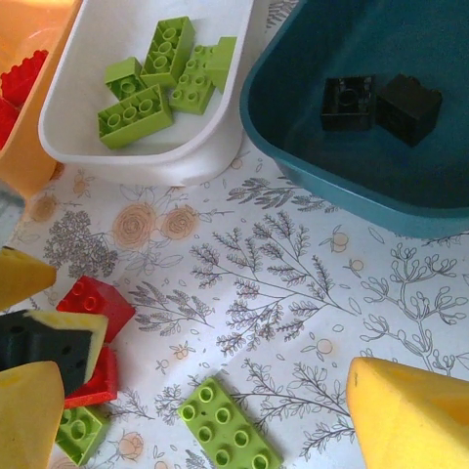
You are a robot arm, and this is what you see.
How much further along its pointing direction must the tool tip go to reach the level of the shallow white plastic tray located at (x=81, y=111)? 11.1 in more.
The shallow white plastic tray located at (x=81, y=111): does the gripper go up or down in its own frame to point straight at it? For pointing at the shallow white plastic tray located at (x=81, y=111), the required vertical shift in the end effector's frame is up.
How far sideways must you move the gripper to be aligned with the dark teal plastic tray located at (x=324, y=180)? 2.5 in to the right, approximately.
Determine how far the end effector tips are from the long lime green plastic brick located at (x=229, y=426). 6.2 in from the fingertips.
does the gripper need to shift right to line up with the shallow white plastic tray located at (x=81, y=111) no
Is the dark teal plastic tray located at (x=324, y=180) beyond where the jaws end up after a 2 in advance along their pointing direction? yes
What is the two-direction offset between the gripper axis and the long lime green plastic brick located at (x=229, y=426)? It's 0.7 in to the right and 5.1 in down.
